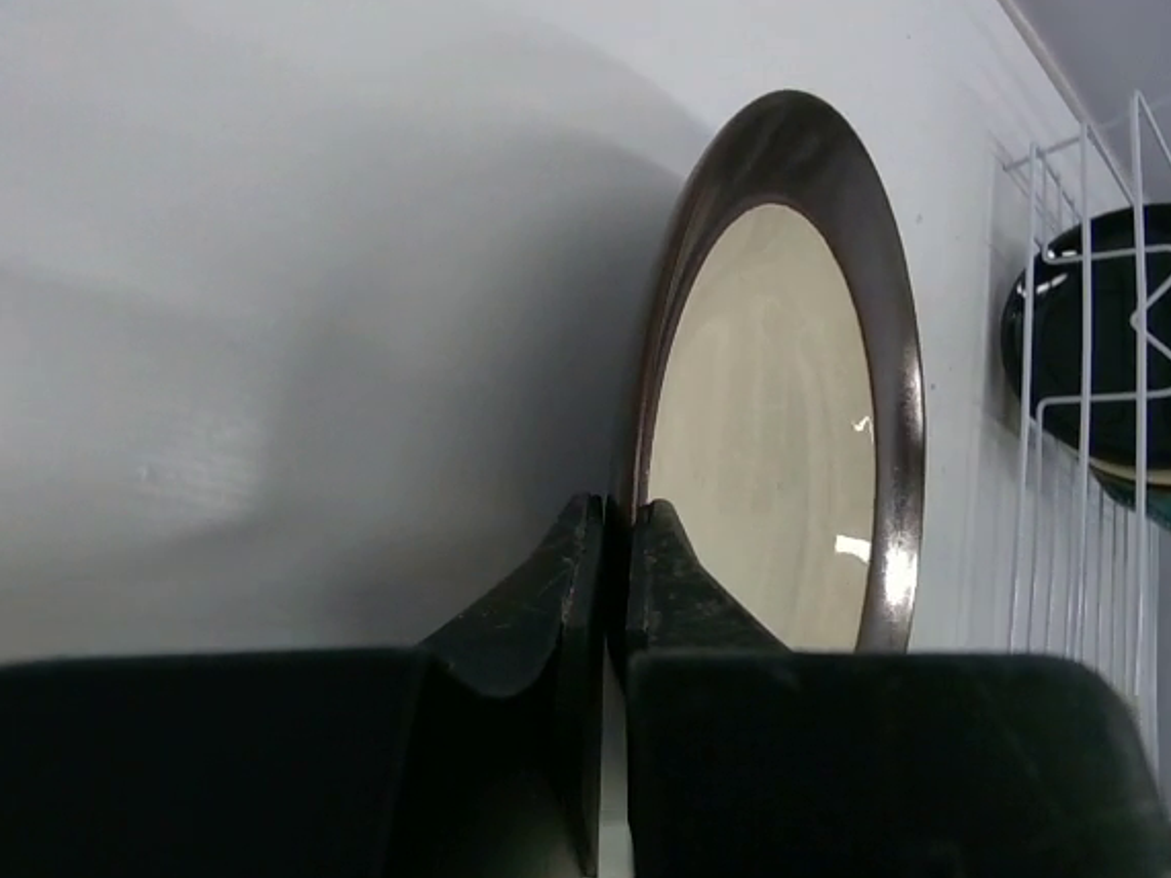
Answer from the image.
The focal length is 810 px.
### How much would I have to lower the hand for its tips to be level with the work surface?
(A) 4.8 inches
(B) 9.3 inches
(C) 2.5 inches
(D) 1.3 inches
C

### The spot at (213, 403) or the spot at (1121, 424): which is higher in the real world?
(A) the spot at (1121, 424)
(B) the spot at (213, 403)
A

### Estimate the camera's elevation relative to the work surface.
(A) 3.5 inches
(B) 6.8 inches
B

